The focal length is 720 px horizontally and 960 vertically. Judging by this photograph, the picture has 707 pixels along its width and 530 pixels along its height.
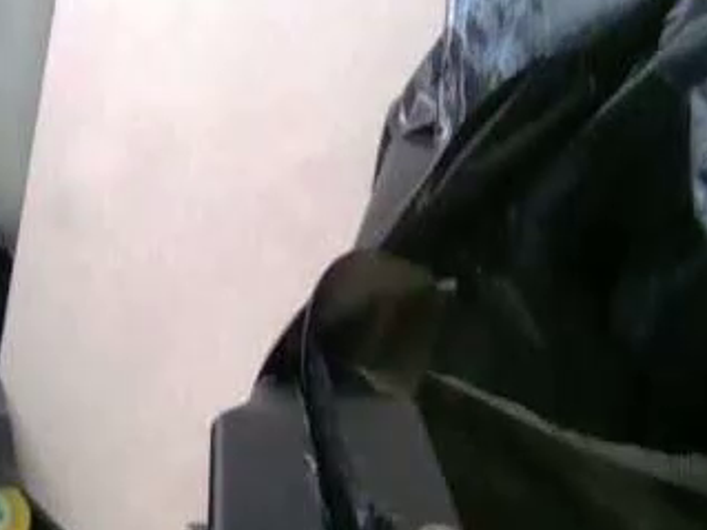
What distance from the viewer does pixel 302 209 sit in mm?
563

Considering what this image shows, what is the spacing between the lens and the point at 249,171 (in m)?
0.588

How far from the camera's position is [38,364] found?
70.5 centimetres

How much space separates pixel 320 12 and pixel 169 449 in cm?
30.2

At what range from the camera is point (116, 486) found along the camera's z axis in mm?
649

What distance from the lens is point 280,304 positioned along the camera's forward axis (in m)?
0.568

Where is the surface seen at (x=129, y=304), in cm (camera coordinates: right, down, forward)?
(-20.8, 2.6, 64.6)

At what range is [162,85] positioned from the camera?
2.079 feet

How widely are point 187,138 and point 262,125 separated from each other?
79 millimetres

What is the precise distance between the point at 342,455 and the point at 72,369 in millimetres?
637

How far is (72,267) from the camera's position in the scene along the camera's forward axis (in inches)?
26.93

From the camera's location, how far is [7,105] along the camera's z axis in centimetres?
100.5

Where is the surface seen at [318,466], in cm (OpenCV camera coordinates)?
(-0.6, 2.3, 11.2)

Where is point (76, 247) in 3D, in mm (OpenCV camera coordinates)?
(-272, -15, 681)

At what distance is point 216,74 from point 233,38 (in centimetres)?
2.6

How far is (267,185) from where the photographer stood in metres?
0.579
